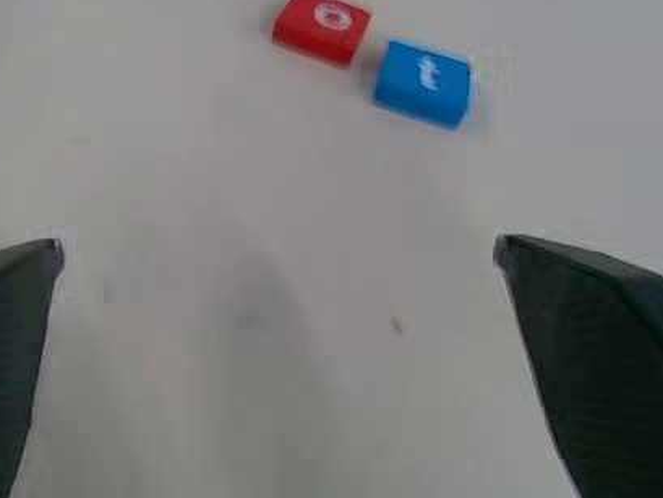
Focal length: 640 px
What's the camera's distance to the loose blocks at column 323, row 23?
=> About 25.3 centimetres.
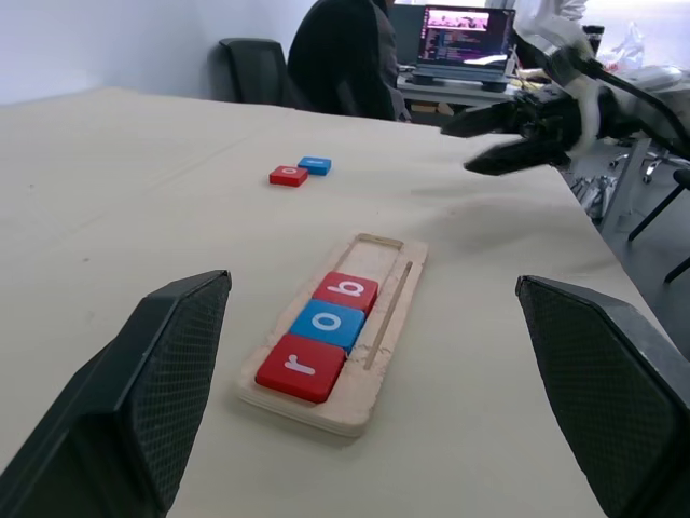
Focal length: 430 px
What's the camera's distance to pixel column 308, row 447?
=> About 16.8 centimetres.
